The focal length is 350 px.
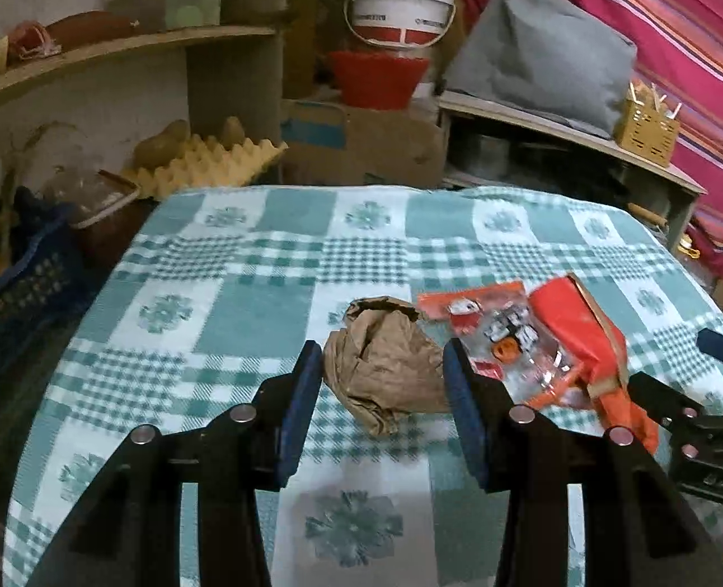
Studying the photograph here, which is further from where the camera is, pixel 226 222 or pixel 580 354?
pixel 226 222

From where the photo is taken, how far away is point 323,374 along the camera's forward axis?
4.65 inches

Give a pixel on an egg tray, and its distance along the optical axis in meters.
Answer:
(208, 159), 0.605 meters

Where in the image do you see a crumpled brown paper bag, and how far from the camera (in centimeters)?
[387, 361], 10.7 centimeters

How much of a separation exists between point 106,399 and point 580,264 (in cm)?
45.4

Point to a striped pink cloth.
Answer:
(717,47)

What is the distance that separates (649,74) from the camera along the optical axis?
0.64m

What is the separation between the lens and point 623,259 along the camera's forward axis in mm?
342

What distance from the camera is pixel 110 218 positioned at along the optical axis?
1.200ft

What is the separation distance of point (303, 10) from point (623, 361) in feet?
3.07

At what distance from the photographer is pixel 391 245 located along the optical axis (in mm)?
335

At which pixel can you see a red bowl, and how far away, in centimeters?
[379, 75], 63.0 centimeters

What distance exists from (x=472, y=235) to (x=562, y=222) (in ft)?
0.50

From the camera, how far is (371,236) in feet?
1.13

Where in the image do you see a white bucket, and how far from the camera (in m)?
(401, 8), 0.658 m

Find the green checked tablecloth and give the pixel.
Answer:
(247,293)

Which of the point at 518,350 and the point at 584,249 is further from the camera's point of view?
the point at 584,249

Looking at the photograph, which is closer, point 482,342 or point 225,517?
point 225,517

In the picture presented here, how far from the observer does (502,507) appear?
0.499 ft

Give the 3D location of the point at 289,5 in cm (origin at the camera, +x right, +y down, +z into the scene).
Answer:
(-15.8, -57.0, 50.4)

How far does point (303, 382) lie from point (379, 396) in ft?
0.08

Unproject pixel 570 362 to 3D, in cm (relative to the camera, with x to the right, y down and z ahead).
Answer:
(13.4, 4.8, 19.2)

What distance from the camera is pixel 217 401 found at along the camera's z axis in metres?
0.20
